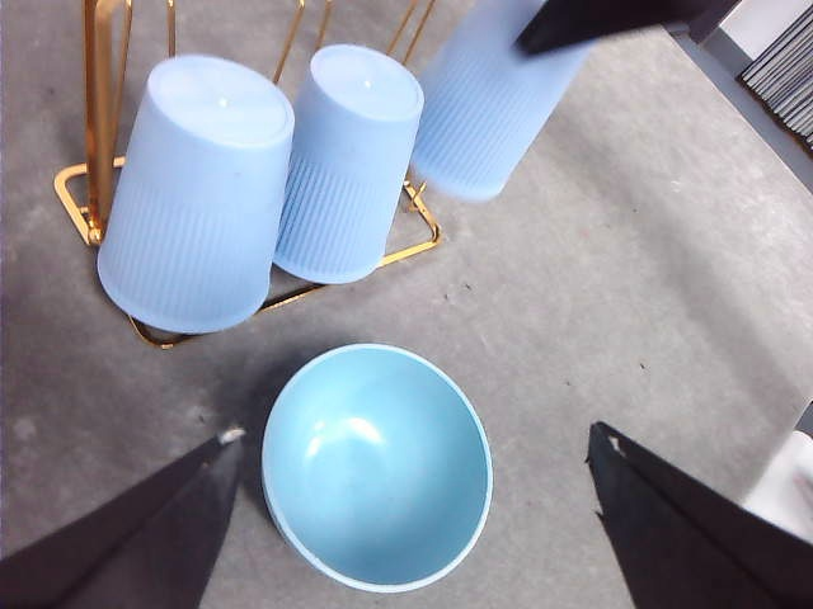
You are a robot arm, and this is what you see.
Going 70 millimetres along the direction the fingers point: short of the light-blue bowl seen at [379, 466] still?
Yes.
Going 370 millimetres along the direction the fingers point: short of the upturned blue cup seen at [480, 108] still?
No.
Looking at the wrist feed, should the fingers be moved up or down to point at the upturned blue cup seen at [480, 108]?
Up.
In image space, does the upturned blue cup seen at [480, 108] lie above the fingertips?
Yes.
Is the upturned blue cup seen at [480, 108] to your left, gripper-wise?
No.
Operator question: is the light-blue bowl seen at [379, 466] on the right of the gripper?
No.
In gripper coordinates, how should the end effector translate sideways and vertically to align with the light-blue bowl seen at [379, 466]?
22 millimetres to the left / 130 millimetres down.
